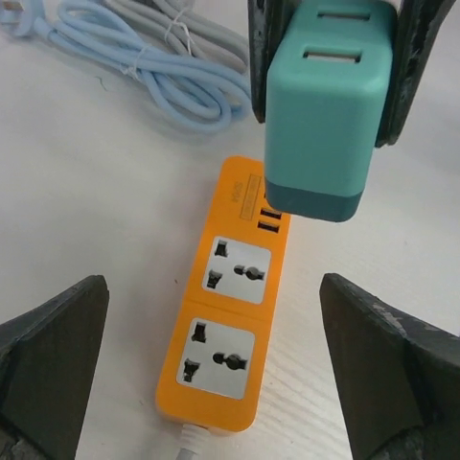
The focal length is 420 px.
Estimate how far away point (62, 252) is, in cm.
24.9
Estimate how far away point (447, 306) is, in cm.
27.0
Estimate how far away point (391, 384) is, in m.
0.090
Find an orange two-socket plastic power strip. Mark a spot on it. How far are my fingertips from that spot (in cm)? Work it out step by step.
Where the fingertips would meet: pixel (214, 283), depth: about 14.9 cm
Orange two-socket plastic power strip: pixel (223, 316), depth: about 21.4 cm
Forward = object depth - fingertip depth = 21.4 - 14.9 = 6.5 cm
Right of the fingertips: about 0.4 cm
Down from the fingertips: about 2.5 cm
Total distance = sqrt(forward^2 + right^2 + down^2) = sqrt(6.5^2 + 0.4^2 + 2.5^2) = 7.0 cm
